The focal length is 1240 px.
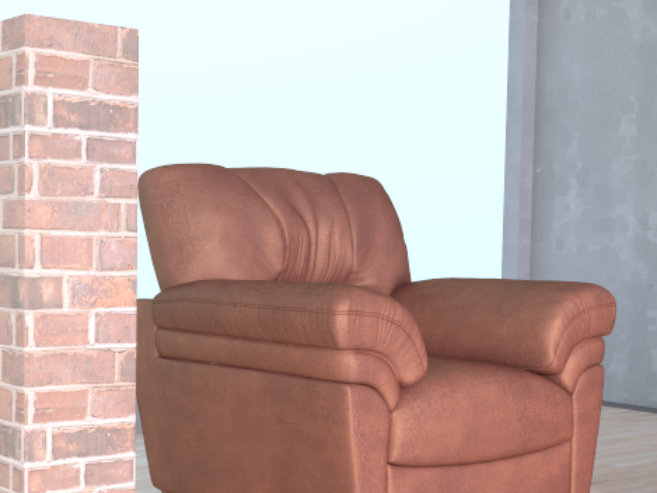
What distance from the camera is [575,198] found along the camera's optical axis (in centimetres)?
575

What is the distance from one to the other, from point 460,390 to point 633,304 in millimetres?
2853

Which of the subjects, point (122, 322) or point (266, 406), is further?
point (266, 406)

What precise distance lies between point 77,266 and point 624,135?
3.99 meters

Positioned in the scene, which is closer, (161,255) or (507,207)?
(161,255)

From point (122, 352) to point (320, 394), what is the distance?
29.1 inches

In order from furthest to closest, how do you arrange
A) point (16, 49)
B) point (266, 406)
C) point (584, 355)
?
point (584, 355), point (266, 406), point (16, 49)

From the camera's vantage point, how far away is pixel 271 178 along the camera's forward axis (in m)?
3.43

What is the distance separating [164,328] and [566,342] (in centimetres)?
101

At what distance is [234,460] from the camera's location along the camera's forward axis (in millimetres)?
2965

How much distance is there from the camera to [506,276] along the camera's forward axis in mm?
5946

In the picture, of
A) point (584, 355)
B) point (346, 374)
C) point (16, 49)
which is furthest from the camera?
point (584, 355)

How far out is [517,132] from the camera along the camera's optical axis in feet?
19.4

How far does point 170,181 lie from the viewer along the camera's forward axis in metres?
3.25

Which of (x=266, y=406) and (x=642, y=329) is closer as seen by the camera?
(x=266, y=406)

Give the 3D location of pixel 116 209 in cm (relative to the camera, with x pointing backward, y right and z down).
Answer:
(-202, -34, -6)

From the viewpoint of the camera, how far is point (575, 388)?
3.10 metres

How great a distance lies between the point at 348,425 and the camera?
2622 mm

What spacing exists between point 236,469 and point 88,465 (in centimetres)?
100

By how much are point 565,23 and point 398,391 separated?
3.51 meters

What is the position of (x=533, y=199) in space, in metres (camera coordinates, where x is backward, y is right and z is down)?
(-5.94, 0.97, -0.22)

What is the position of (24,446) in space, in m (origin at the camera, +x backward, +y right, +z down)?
(-1.92, -0.48, 0.31)

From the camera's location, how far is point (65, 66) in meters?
1.96
